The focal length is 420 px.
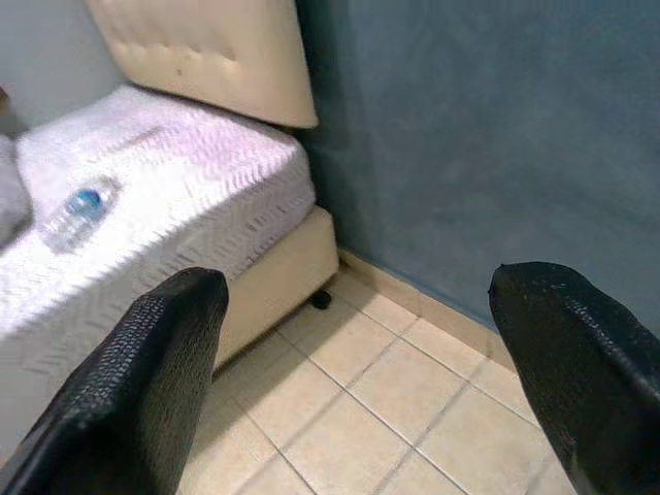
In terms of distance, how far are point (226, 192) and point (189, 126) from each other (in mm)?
339

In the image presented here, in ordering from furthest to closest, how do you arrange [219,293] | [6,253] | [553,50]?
[6,253]
[553,50]
[219,293]

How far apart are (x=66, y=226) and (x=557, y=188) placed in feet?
2.63

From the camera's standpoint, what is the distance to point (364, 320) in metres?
1.03

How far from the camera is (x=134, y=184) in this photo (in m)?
0.84

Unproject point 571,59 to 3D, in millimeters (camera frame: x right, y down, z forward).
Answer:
(277, -218, 483)

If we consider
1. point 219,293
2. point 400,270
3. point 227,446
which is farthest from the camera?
point 400,270

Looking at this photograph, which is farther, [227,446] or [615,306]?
[227,446]

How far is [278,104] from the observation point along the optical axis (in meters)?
0.80

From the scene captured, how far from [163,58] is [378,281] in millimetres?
781

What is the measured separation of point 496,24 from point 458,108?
13.1cm

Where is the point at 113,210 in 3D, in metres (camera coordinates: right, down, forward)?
(-0.407, -0.067, 0.777)

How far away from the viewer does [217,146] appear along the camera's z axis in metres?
0.90

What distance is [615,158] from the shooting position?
0.51 metres

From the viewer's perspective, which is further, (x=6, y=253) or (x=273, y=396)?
(x=273, y=396)

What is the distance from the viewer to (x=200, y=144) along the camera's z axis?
0.92 m

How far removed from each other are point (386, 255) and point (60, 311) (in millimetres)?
658

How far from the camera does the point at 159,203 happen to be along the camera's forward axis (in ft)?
2.53

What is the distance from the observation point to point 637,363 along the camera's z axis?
0.06 meters

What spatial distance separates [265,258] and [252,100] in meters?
0.32

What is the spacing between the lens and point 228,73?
2.786 feet

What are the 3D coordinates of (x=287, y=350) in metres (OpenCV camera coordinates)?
(-0.110, 0.247, 1.008)
